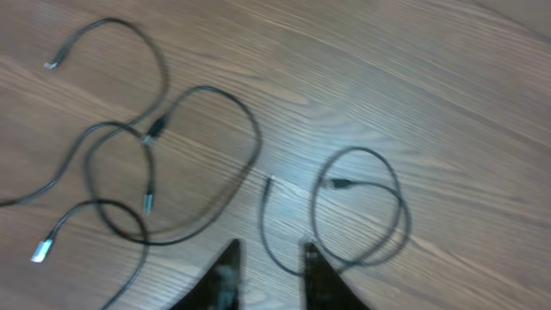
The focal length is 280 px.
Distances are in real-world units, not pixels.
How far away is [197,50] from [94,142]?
193 millimetres

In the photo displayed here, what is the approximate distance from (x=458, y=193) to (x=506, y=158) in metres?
0.099

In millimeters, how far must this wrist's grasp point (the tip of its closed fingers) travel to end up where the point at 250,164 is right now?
309

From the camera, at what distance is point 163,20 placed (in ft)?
1.309

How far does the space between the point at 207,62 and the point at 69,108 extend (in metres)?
0.201

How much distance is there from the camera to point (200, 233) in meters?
0.393

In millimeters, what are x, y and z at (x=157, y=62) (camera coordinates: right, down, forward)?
(-170, -133, 396)

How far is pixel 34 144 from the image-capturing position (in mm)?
378

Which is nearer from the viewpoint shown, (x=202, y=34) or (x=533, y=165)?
(x=202, y=34)

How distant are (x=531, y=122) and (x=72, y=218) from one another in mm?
703

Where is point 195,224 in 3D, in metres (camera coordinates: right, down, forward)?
(-0.114, 0.097, 0.393)

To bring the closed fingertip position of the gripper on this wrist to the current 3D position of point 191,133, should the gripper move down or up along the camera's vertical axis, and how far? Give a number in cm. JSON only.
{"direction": "up", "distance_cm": 6.5}

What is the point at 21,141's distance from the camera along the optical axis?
1.235ft

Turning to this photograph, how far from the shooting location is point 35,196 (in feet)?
1.232

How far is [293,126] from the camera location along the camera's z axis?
409 millimetres

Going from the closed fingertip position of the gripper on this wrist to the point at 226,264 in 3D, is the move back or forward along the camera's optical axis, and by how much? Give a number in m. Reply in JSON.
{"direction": "back", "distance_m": 0.022}

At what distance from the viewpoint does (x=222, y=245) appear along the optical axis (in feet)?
1.295

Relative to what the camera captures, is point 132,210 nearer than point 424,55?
Yes

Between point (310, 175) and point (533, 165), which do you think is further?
point (533, 165)

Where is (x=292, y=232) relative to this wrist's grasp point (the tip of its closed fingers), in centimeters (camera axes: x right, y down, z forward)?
(2.4, 7.8, 30.8)

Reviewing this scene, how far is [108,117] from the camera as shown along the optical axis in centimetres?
38.7

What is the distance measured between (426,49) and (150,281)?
0.533 m

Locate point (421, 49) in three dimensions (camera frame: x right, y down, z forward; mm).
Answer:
(225, -165, 430)

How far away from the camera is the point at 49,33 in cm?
38.5

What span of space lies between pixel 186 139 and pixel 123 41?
16.5cm
